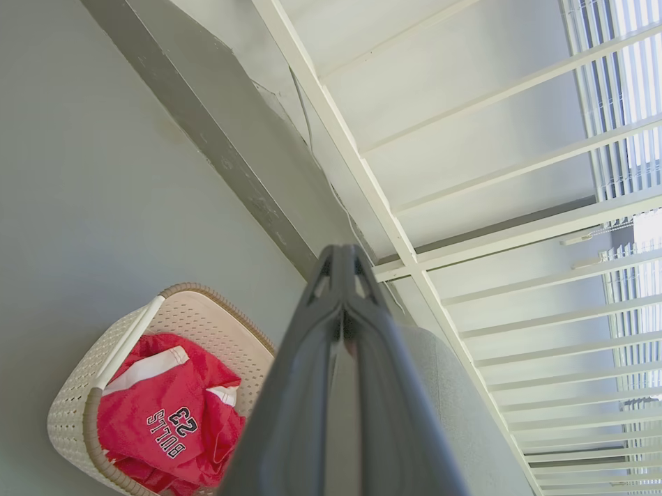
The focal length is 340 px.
Say the depth of point x=275, y=67. I need it in centimeters. Reply in plain English.
83.3cm, roughly.

What distance separates point x=491, y=465 from the camera, in centimeters? Reply in plain English.
Point x=491, y=465 sits about 62.0cm away.

Depth reading at point x=270, y=52, in centimeters? Reply in plain English.
I'd estimate 79.8cm.

is the camera less than 50cm away from point x=484, y=366
no

Distance of point x=624, y=21 from the lens, in centimeters? Reply in plain English.
Close to 61.7cm.

i need the depth for point x=411, y=72
I need it in centimeters. Reply in plain English.
Its depth is about 86.6cm.

How far from the camera would you say point x=1, y=118 is, in centimeters? Reply in plain English.
The depth is 39.8cm.

Give an estimate of the distance between point x=484, y=366 and point x=491, y=465. I need it in centimeters. Reply in plain English.
It comes to 66.8cm.

